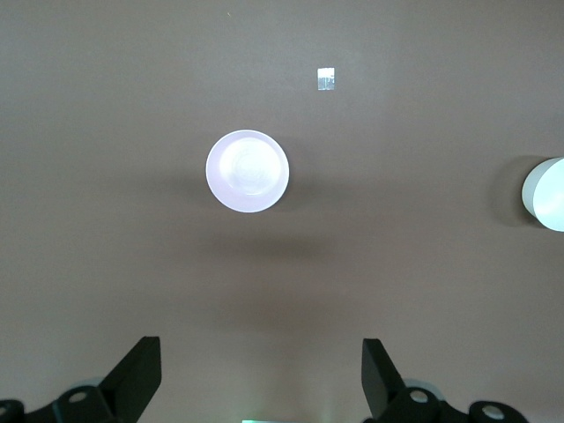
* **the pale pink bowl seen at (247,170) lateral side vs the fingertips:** Left
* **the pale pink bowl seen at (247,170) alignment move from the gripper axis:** Left 2 inches, up 4 inches
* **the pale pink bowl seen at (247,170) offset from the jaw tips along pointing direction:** 15 inches
